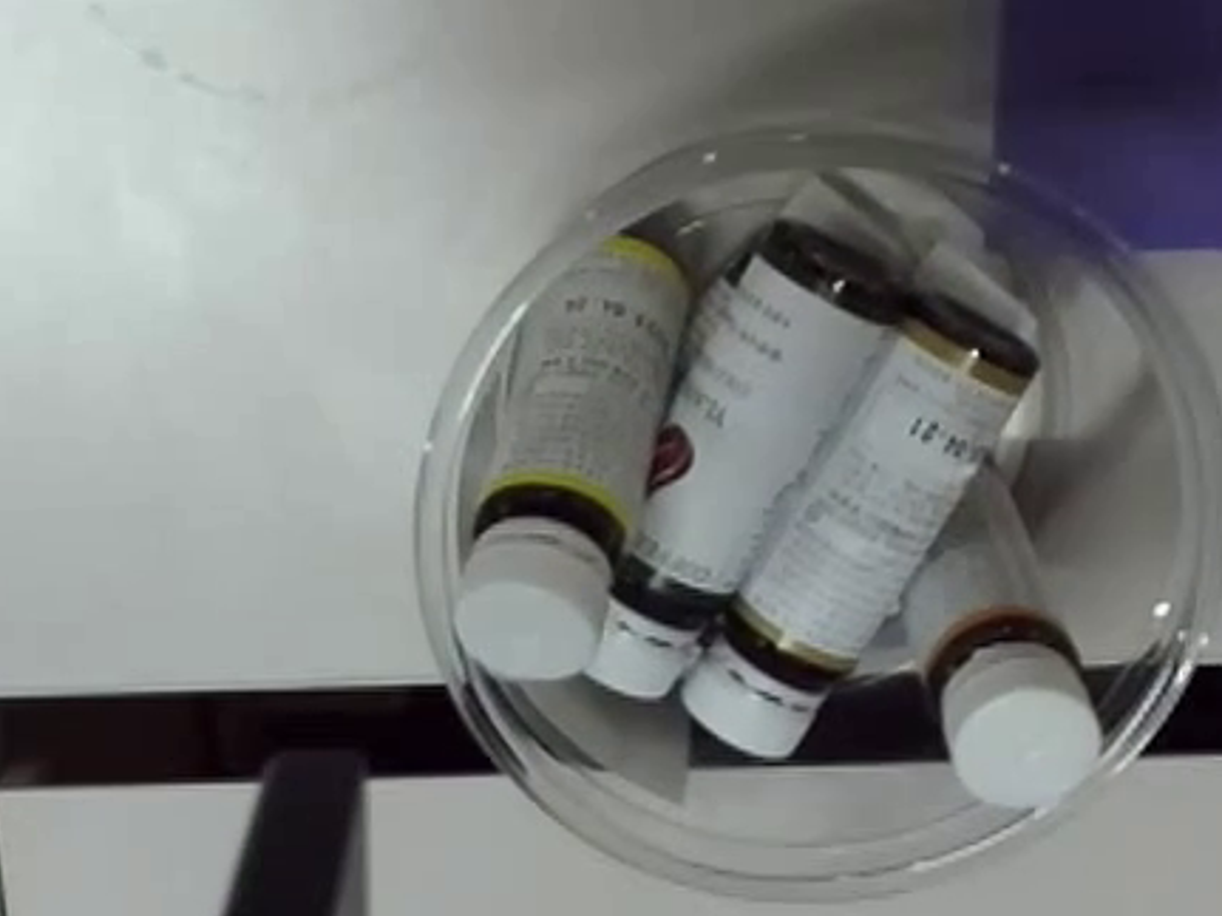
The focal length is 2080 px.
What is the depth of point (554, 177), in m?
0.356
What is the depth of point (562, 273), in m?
0.349
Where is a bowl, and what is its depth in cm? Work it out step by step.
Position in the image: (744, 829)
Edges: (823, 129), (823, 897)
Size in pixels = 897 − 129 = 768 px
True size ≈ 12.8 cm
Distance from the camera = focal length × true size ÷ size in pixels = 2080 × 12.8 ÷ 768 = 34.7 cm
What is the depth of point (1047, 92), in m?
0.349
